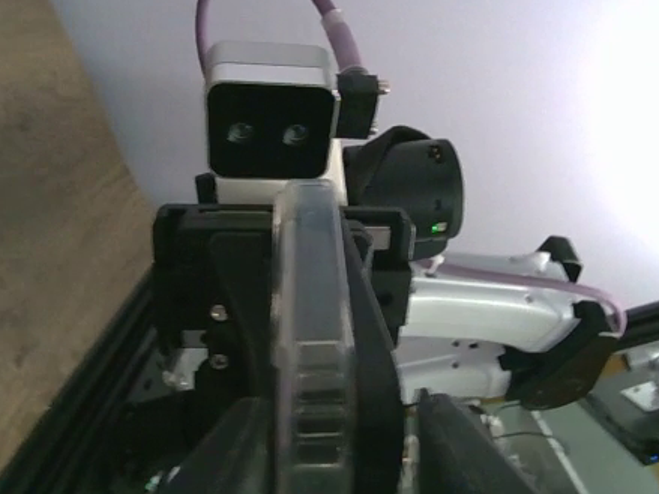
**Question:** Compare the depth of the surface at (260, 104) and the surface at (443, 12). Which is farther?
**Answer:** I think the surface at (443, 12).

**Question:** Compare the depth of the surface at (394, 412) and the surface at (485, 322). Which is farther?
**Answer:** I think the surface at (485, 322).

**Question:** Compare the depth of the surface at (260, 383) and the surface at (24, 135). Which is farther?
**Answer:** I think the surface at (24, 135).

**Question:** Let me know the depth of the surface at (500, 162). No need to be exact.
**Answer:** Maybe 749mm.

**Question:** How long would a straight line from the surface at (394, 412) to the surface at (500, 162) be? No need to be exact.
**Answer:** About 707mm apart.

